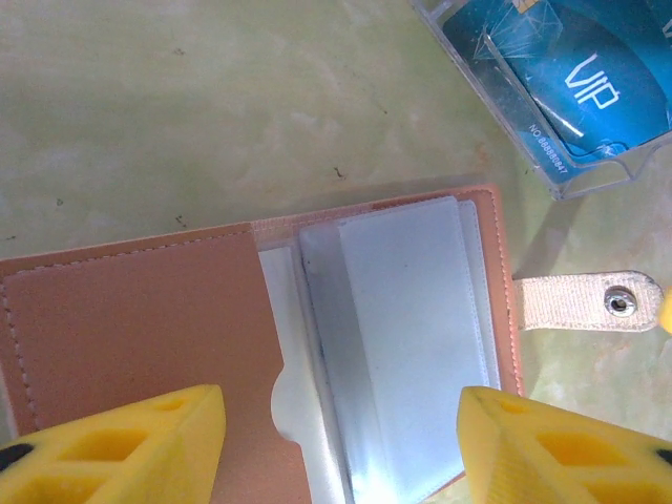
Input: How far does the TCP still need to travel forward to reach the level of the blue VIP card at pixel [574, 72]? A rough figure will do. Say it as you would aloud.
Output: Ten centimetres.
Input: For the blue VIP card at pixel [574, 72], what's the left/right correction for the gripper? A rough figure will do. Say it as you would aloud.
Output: Nine centimetres right.
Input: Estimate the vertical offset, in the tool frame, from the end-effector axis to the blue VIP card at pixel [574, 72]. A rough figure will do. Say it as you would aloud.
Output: Six centimetres up.
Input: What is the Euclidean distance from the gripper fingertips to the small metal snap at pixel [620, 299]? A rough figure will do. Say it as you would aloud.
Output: Eleven centimetres.
